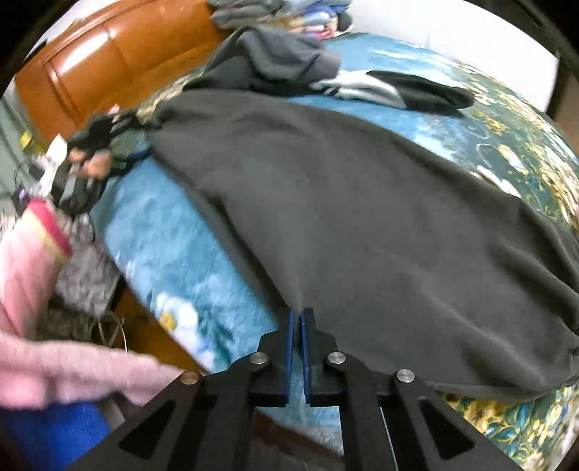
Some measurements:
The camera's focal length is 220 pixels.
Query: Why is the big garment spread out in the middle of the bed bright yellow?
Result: The big garment spread out on the bed is actually dark grey, not bright yellow.
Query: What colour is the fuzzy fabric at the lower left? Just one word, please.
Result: Pink
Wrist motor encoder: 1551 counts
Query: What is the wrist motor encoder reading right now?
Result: 1551 counts
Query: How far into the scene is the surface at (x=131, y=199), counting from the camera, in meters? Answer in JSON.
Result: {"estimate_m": 0.273}
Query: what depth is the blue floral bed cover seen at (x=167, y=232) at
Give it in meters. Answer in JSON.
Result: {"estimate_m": 0.228}
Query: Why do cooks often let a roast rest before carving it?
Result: Resting helps the meat hold on to its juices when it is cut.
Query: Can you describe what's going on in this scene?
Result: A dark grey garment is laid out across a bed with a flowery cover, with more cloth piled farther back. A black gripper reaches in from the bottom, and another robotic-looking gripper is at the left near some pink fabric.
